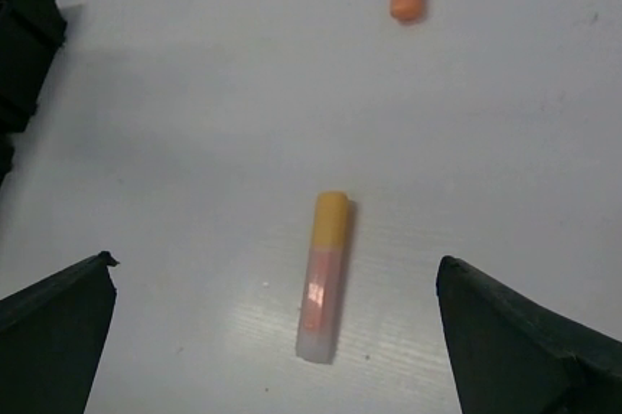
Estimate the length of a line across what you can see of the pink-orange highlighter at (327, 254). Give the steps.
Real size ≈ 11.6 cm
Edges: (313, 361), (336, 192)
Size in the image = sqrt((336 - 313)^2 + (361 - 192)^2) = 171 px
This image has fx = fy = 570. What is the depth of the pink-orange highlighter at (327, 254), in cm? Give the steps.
Distance from the camera = focal length * real size / size in the image = 570 * 11.6 / 171 = 38.7 cm
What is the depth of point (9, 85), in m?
0.583
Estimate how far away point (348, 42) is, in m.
0.473
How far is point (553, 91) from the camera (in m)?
0.384
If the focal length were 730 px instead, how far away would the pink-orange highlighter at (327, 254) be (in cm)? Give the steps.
Distance from the camera = focal length * real size / size in the image = 730 * 11.6 / 171 = 49.5 cm
